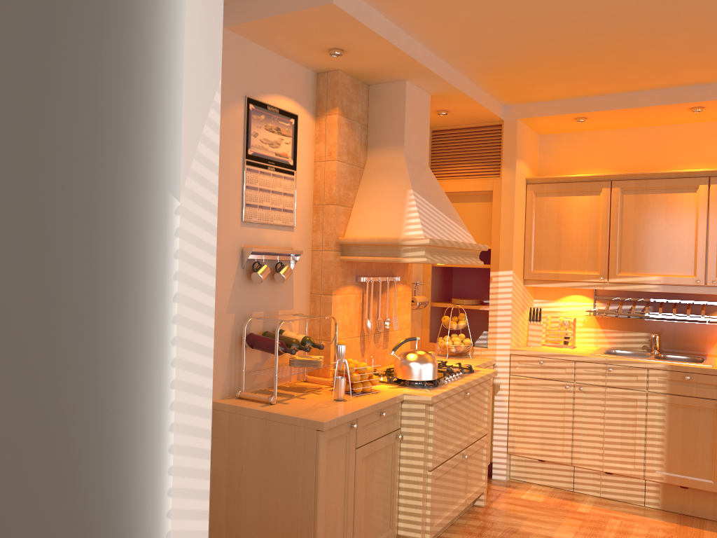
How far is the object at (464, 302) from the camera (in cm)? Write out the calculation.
Edge pixels: (451, 301), (481, 302)
Real size ≈ 22.7 cm
Size in pixels = √((481 - 451)² + (302 - 301)²) = 30 px
Focal length ≈ 620 px
Depth = focal length · real size / size in pixels = 620 · 22.7 / 30 = 469.1 cm
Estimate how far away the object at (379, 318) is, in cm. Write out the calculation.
Edge pixels: (380, 278), (380, 331)
Real size ≈ 33.1 cm
Size in pixels = 331 - 278 = 53 px
Depth = focal length · real size / size in pixels = 620 · 33.1 / 53 = 387.2 cm
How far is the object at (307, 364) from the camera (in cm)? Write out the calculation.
Edge pixels: (289, 363), (322, 364)
Real size ≈ 17.2 cm
Size in pixels = √((322 - 289)² + (364 - 363)²) = 33 px
Depth = focal length · real size / size in pixels = 620 · 17.2 / 33 = 323.2 cm
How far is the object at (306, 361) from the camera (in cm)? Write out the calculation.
Edge pixels: (289, 361), (323, 360)
Real size ≈ 17.7 cm
Size in pixels = √((323 - 289)² + (361 - 360)²) = 34 px
Depth = focal length · real size / size in pixels = 620 · 17.7 / 34 = 322.8 cm
